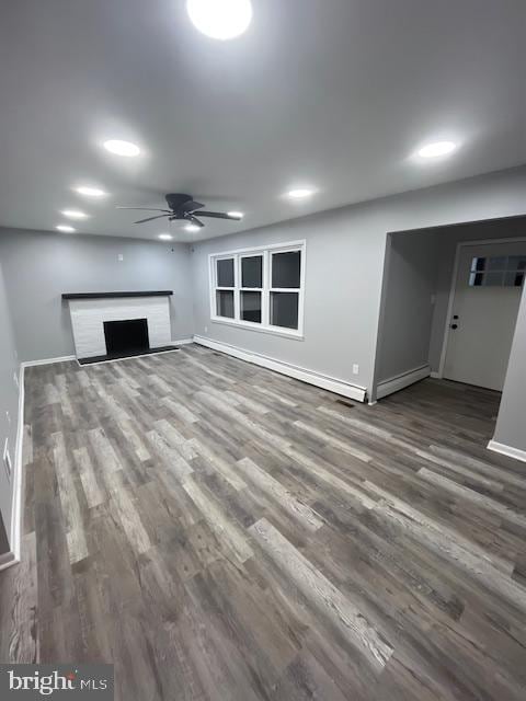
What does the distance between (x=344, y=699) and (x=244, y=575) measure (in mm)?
606

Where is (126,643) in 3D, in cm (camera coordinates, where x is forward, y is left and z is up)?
(119, 58, -126)

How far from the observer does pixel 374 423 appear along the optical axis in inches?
121

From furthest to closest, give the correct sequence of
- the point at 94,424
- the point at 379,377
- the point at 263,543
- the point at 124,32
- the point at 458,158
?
the point at 379,377 → the point at 94,424 → the point at 458,158 → the point at 263,543 → the point at 124,32

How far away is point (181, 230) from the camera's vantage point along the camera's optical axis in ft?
15.7

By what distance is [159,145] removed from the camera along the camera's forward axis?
1.87 meters

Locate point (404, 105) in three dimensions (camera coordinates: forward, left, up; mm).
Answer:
(1437, -733, 1265)

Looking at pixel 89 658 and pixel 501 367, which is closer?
pixel 89 658

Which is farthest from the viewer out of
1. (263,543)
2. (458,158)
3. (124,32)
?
(458,158)

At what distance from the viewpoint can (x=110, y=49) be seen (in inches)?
43.3

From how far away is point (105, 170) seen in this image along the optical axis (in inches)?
90.7

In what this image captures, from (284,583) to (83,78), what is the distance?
8.56 feet

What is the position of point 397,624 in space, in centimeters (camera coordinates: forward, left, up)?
(127, -61, -125)

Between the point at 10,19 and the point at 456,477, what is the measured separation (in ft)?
11.4

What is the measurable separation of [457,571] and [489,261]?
400 centimetres

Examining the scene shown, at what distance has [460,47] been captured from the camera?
1076 millimetres

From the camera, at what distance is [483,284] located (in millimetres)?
3951

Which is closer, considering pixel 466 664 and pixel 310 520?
pixel 466 664

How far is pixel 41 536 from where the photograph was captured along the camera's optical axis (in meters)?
1.71

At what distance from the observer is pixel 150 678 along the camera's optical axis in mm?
1086

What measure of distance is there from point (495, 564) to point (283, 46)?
2.71 meters

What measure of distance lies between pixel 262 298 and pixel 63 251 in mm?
3805

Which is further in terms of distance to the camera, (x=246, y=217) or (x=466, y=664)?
(x=246, y=217)
